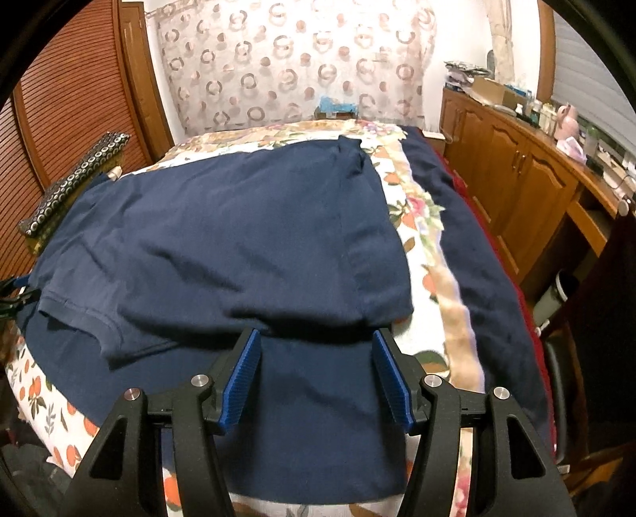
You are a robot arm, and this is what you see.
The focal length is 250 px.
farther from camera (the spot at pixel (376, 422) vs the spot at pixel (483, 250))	The spot at pixel (483, 250)
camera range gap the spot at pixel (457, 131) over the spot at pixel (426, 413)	51.5 inches
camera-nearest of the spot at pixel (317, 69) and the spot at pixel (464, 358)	The spot at pixel (464, 358)
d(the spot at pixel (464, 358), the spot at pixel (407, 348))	12.4 inches
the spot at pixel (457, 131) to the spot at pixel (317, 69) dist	45.6 inches
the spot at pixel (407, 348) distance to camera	5.7 inches
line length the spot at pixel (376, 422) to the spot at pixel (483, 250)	23.4 inches
